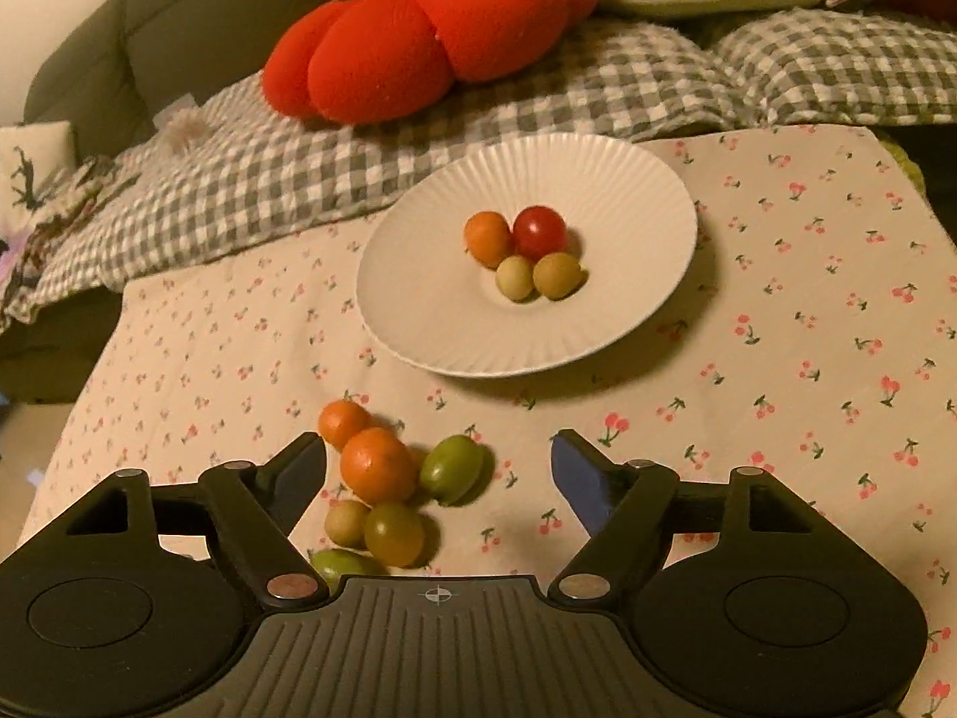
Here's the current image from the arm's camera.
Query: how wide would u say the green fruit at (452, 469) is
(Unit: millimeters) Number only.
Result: 34
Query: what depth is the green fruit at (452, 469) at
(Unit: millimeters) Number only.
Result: 231
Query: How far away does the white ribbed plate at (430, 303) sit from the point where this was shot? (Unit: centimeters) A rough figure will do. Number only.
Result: 31
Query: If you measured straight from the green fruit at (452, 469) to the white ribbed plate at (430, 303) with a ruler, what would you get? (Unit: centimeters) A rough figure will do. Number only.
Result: 12
